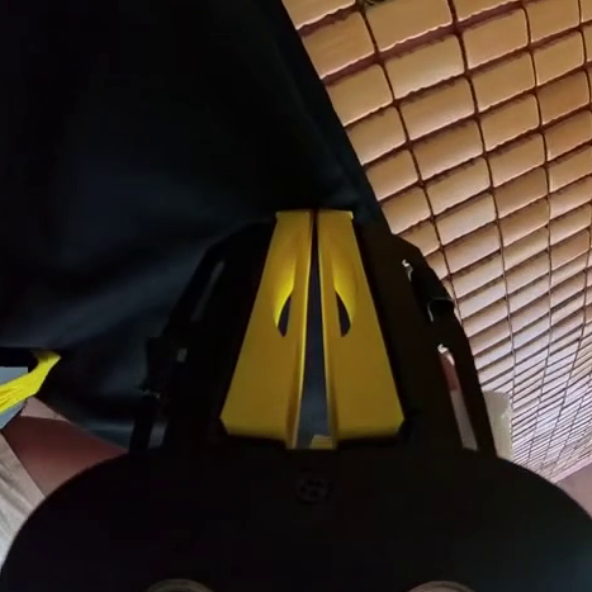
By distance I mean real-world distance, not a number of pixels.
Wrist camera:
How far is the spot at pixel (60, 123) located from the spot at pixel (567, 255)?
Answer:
about 294 mm
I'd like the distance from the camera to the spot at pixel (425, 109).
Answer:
about 130 mm
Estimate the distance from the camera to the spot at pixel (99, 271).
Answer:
about 156 mm
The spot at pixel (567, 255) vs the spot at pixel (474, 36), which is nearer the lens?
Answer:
the spot at pixel (474, 36)
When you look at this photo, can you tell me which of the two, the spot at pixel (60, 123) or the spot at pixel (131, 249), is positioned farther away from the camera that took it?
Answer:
the spot at pixel (131, 249)
